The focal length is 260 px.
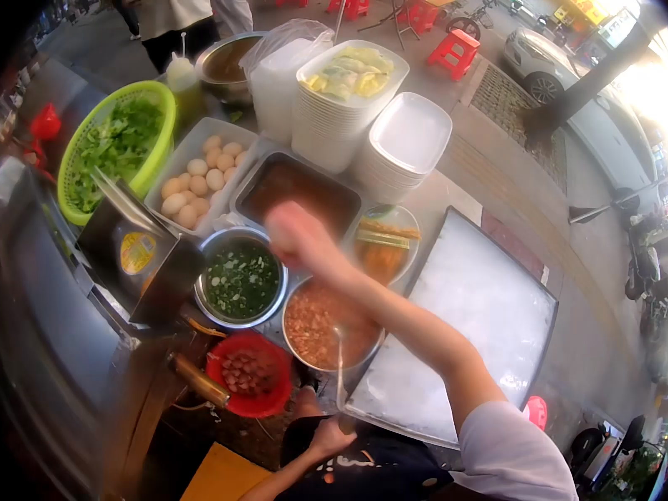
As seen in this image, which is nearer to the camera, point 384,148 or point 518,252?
point 384,148

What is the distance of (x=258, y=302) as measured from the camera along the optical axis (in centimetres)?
49.3

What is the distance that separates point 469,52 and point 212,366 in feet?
11.091

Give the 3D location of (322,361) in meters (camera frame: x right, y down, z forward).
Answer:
(-0.023, 0.196, 0.424)

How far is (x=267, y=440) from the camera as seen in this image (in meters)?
1.056

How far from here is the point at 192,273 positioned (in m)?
0.433

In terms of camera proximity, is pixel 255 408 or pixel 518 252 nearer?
pixel 518 252

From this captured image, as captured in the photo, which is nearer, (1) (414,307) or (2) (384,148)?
(1) (414,307)

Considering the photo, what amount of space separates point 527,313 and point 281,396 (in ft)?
3.116

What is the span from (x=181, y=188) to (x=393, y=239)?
19.57 inches

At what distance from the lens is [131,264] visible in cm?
29.8

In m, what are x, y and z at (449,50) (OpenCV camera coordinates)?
(1.350, -2.461, 2.182)

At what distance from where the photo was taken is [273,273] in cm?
50.1

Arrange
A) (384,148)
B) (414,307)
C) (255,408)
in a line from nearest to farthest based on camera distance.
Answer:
1. (414,307)
2. (384,148)
3. (255,408)

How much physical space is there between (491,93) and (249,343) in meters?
3.659

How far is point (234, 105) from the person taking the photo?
0.607m

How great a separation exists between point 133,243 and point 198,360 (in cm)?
70.4

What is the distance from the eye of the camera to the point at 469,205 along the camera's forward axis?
65.2cm

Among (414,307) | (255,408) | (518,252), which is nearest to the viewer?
(414,307)

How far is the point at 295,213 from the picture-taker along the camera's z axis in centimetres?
31.4

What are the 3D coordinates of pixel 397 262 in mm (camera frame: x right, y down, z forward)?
(138, 26, 548)

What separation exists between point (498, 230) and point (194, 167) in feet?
2.748

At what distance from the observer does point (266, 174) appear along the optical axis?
1.826 feet
